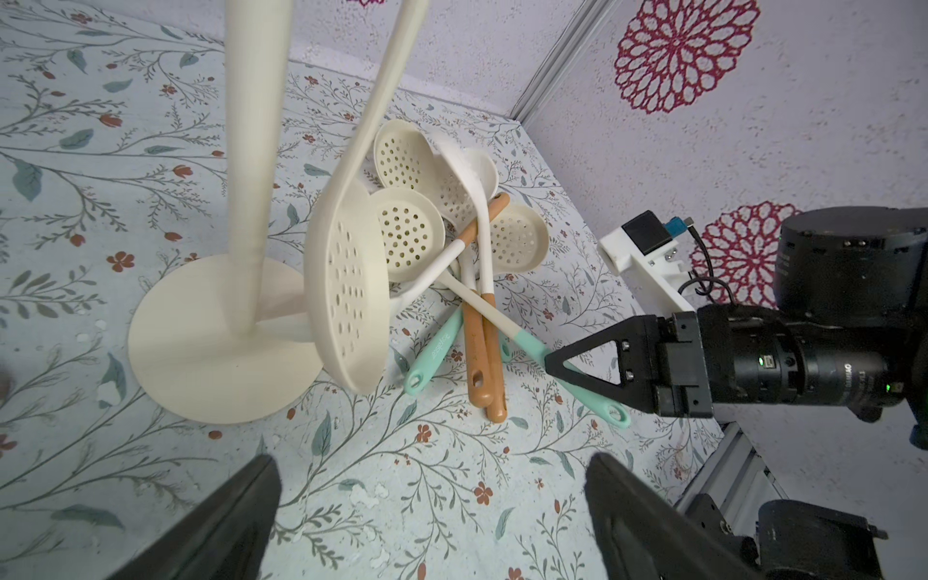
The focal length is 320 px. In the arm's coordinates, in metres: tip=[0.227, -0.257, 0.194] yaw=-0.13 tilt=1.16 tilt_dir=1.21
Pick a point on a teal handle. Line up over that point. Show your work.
Teal handle: pixel (430, 359)
Where the gripper would land: (319, 513)
Offset right in the picture ≈ 0.074 m
Offset up in the picture ≈ 0.117 m
Picture right, in the arm's axes = (cos(yaw), sin(yaw)) = (cos(-0.13), sin(-0.13)) = (0.992, -0.130)
Picture up, in the arm's axes = (-sin(yaw), cos(yaw)) = (0.130, 0.992)
Move = offset right * picture right + offset up * picture up = 0.074 * (0.992, -0.130) + 0.117 * (0.130, 0.992) = (0.089, 0.106) m
New position = tip + move = (0.227, -0.257) + (0.089, 0.106) = (0.316, -0.151) m
Distance to move = sqrt(0.089^2 + 0.106^2) = 0.138 m
Lined up already (within 0.02 m)? 0.138 >= 0.02, so no
